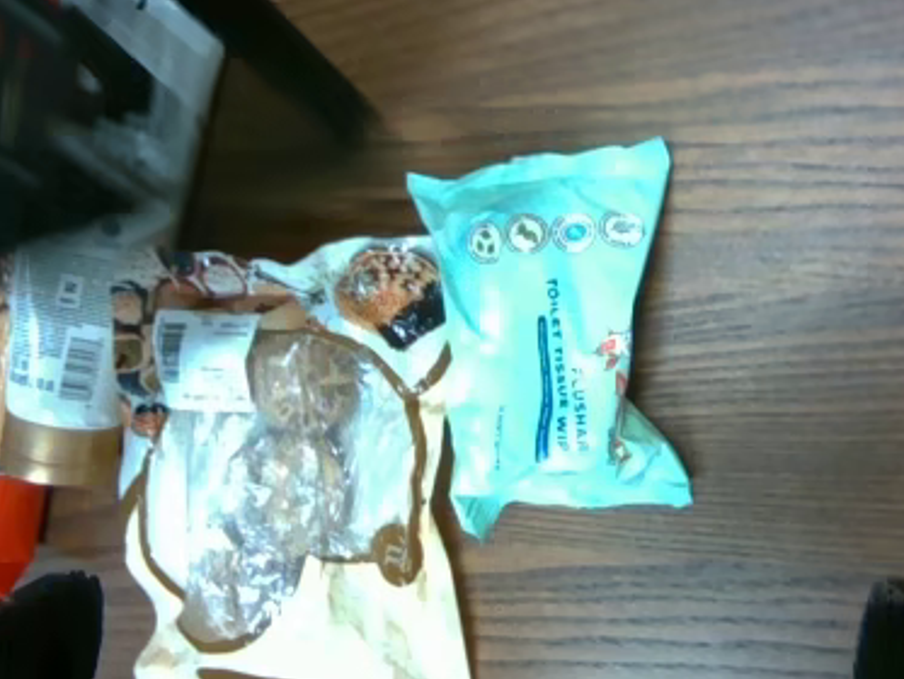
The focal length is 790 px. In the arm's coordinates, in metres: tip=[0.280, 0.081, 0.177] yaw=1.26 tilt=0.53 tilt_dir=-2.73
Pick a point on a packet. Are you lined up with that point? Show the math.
Packet: at (541, 226)
Where the gripper would land: (673, 415)
Gap right in the image ≈ -0.039 m
Gap up in the image ≈ 0.063 m
Image right, in the arm's axes = (cos(yaw), sin(yaw)) = (cos(1.26), sin(1.26)) = (0.306, 0.952)
Image up, in the arm's axes = (-sin(yaw), cos(yaw)) = (-0.952, 0.306)
Move = gap right × image right + gap up × image up = -0.039 × (0.306, 0.952) + 0.063 × (-0.952, 0.306) = (-0.072, -0.018) m
Target = tip + move = (0.280, 0.081) + (-0.072, -0.018) = (0.208, 0.063) m
Distance to move = √((-0.072)² + (-0.018)²) = 0.074 m
Lined up (within 0.02 m)? 0.074 ≥ 0.02, so no
